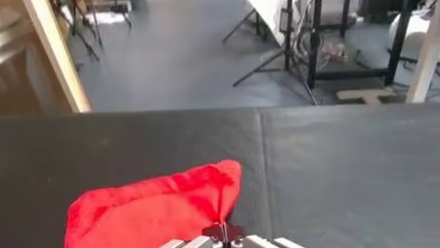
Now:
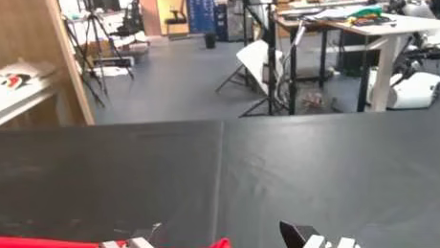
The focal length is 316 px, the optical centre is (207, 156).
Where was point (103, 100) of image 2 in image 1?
[97, 52]
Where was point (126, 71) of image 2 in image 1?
[123, 17]
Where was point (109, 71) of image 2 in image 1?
[104, 18]
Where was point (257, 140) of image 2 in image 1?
[332, 162]
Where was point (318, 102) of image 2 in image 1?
[340, 56]
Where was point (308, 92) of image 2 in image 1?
[328, 43]
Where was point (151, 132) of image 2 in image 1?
[137, 135]
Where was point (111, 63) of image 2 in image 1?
[106, 9]
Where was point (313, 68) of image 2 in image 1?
[333, 13]
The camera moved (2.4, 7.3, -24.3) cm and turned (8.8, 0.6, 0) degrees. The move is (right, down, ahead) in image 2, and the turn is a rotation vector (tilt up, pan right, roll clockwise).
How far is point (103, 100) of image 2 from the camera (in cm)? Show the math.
In image 1: (97, 52)
Lens distortion: small
With the camera's turn undone = (97, 52) rotated by (-8.8, -0.6, 0) degrees = (97, 103)
Shift in x = 97 − 103 = -6 px, too small to triangulate
Depth by eye ≈ 353.9 cm
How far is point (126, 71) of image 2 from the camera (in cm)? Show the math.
In image 1: (123, 17)
Lens distortion: small
With the camera's turn undone = (123, 17) rotated by (-8.8, -0.6, 0) degrees = (124, 71)
Shift in x = 124 − 126 = -2 px, too small to triangulate
Depth by eye ≈ 451.7 cm
